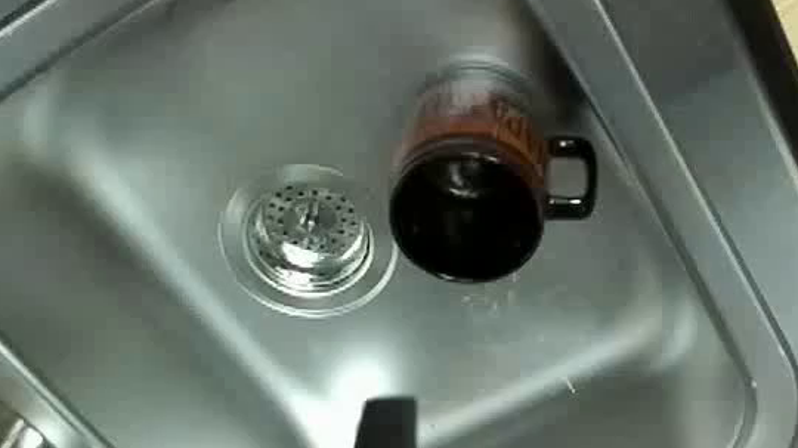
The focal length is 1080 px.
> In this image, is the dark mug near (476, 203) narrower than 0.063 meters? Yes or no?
no
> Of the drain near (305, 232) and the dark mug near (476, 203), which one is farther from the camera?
drain
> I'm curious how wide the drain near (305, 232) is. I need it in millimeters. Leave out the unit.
84
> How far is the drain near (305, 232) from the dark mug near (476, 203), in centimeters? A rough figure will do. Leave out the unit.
17
